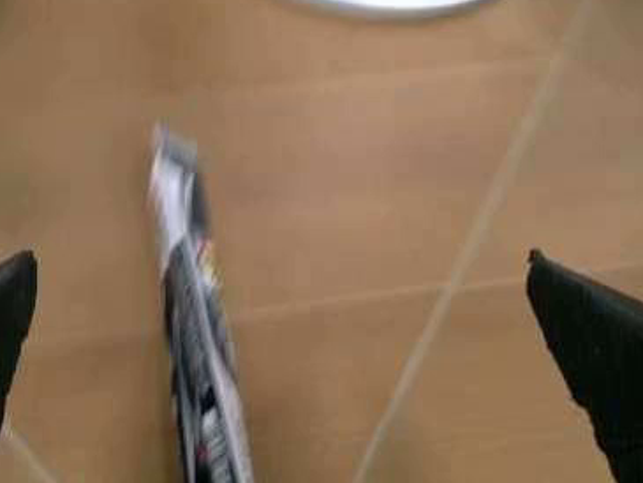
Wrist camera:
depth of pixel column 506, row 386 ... 33.2 cm.
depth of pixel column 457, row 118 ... 42.5 cm.
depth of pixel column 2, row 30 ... 40.7 cm.
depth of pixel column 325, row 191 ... 37.8 cm.
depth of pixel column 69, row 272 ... 32.2 cm.
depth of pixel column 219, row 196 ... 36.4 cm.
